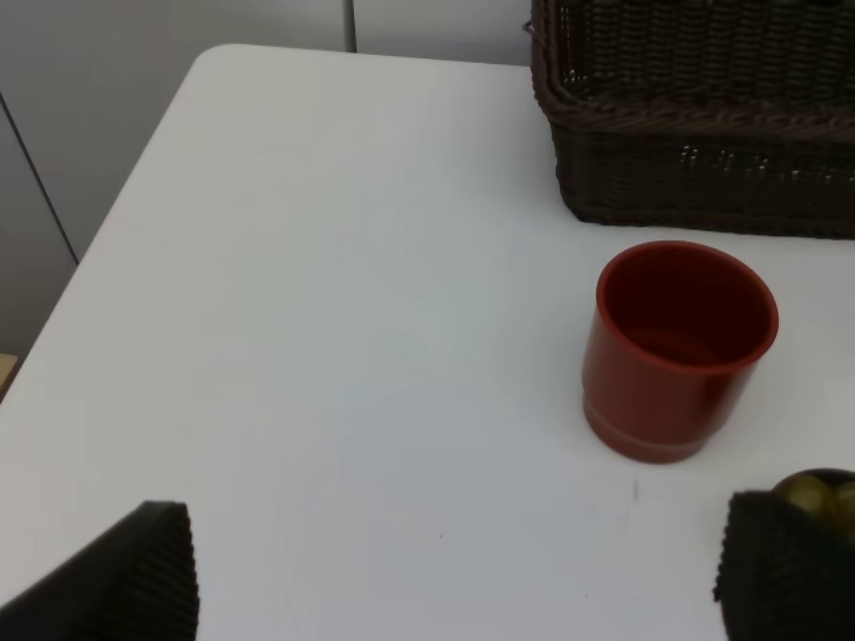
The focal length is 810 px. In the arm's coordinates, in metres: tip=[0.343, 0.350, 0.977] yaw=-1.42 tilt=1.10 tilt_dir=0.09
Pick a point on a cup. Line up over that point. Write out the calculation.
Cup: at (684, 326)
Spot straight below the gripper: below the picture
Offset right in the picture: about 0.154 m
Offset up in the picture: about 0.215 m
Picture right, in the arm's axes = (cos(yaw), sin(yaw)) = (cos(-1.42), sin(-1.42)) = (0.150, -0.989)
Picture up, in the arm's axes = (-sin(yaw), cos(yaw)) = (0.989, 0.150)
Move = offset right * picture right + offset up * picture up = 0.154 * (0.150, -0.989) + 0.215 * (0.989, 0.150) = (0.236, -0.120) m
Goal = tip + move = (0.343, 0.350) + (0.236, -0.120) = (0.579, 0.230) m
Length of the move = sqrt(0.236^2 + (-0.120)^2) = 0.265 m
Lined up before moving (within 0.02 m)? 0.265 >= 0.02, so no
